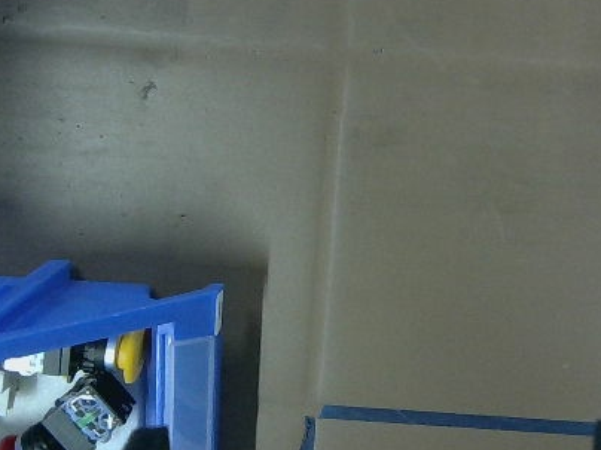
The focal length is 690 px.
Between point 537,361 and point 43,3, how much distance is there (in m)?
0.40

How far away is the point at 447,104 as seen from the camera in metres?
0.43

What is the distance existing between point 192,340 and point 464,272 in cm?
18.2

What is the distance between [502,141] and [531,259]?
8.2 centimetres

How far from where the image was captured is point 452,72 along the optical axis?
1.403 feet

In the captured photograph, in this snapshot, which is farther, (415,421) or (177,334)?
(415,421)

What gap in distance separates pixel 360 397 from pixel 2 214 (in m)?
0.27

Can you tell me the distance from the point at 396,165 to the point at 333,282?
0.09 m

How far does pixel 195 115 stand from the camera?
1.441 ft

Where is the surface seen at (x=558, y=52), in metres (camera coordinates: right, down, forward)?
(0.163, -0.109, 0.423)

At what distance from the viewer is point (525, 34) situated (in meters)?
0.42

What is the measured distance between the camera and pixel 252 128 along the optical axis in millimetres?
440

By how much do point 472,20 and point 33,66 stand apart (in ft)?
0.91

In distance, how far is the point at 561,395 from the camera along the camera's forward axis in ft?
1.55

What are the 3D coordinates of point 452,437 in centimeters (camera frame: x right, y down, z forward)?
(10.6, 14.8, 48.3)

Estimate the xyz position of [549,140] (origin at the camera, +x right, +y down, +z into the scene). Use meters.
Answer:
(0.161, -0.055, 0.435)

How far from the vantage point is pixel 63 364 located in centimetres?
42.2

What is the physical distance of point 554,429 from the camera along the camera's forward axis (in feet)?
1.57

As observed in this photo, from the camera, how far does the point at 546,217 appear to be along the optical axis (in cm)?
44.6
